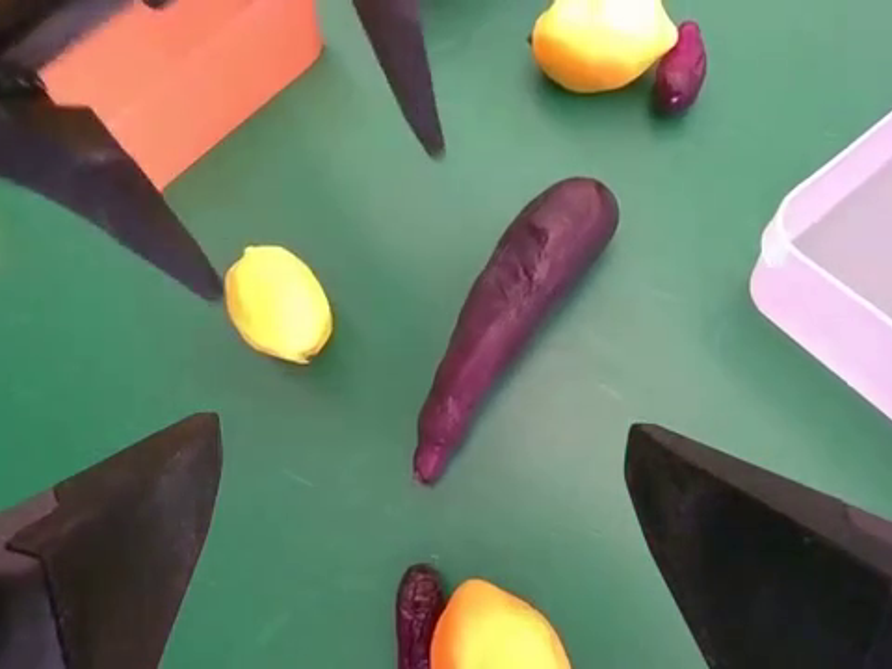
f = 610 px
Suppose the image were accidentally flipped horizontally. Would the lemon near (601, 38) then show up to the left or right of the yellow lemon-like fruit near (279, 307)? left
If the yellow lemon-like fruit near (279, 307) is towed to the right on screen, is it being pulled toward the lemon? yes
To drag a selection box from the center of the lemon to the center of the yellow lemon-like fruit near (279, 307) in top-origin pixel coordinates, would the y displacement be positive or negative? positive
